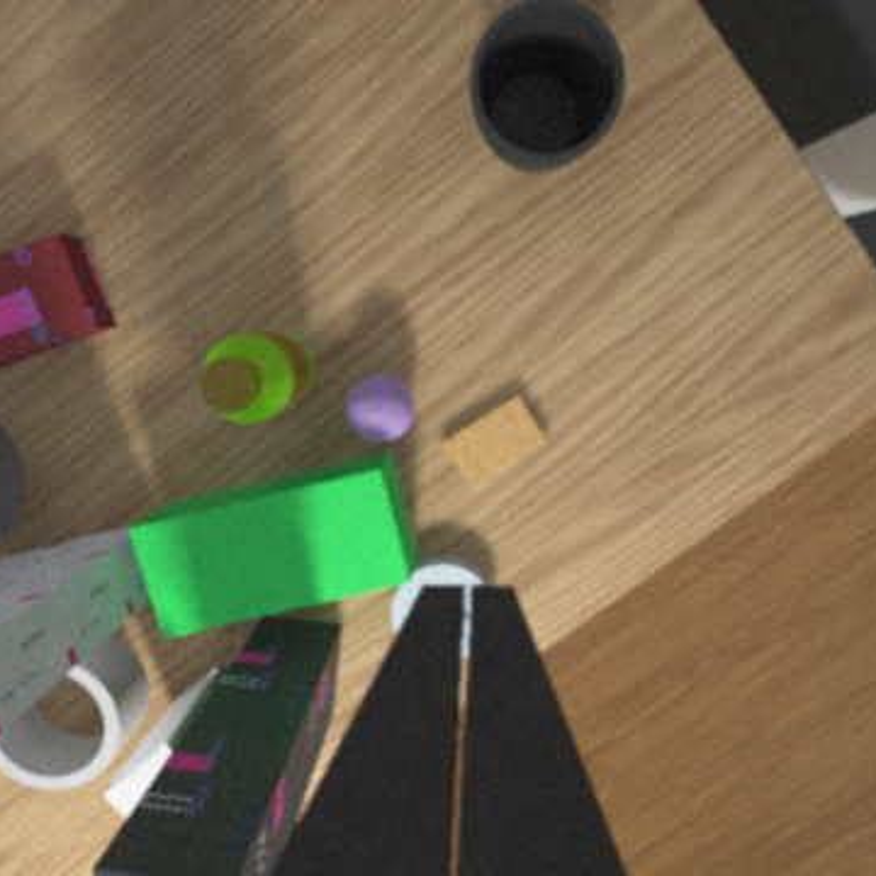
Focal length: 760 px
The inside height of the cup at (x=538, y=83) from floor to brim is 3.2 in.
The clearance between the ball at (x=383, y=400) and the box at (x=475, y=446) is 1.0 in.
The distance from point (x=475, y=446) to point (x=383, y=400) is 2.9 in.
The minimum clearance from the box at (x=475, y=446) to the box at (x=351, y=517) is 1.4 in.
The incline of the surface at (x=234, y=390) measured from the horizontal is 0 degrees.
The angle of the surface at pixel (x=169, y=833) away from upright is 0 degrees.
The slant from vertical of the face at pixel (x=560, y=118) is 90 degrees.
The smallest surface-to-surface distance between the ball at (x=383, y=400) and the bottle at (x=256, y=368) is 1.1 in.
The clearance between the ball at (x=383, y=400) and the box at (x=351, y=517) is 0.4 in.
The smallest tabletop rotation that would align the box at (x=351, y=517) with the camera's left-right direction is 14 degrees.
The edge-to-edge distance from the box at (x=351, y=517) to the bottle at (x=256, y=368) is 1.8 in.
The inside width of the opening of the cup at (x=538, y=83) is 2.8 in.
